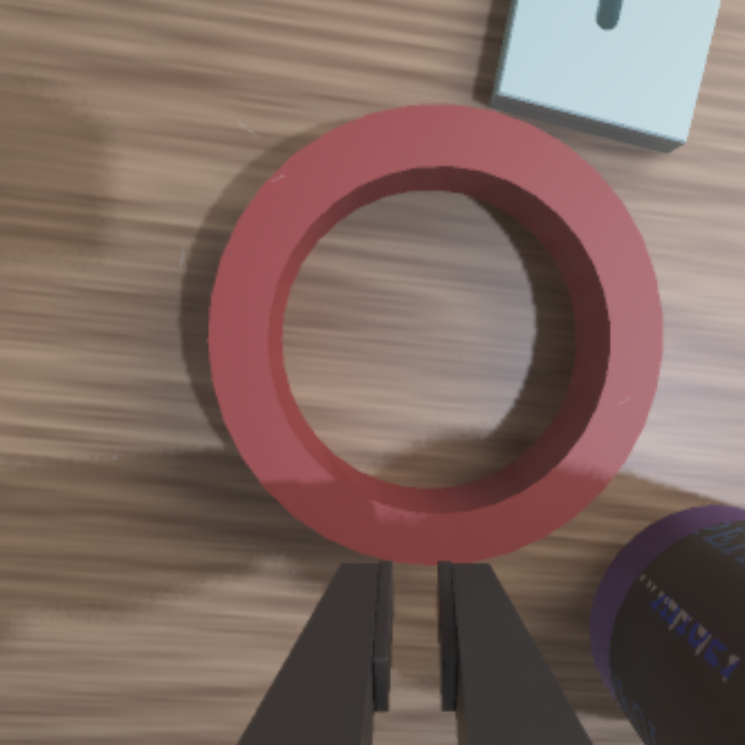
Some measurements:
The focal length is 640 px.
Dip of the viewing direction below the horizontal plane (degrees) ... 86 degrees
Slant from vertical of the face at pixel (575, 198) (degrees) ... 90 degrees
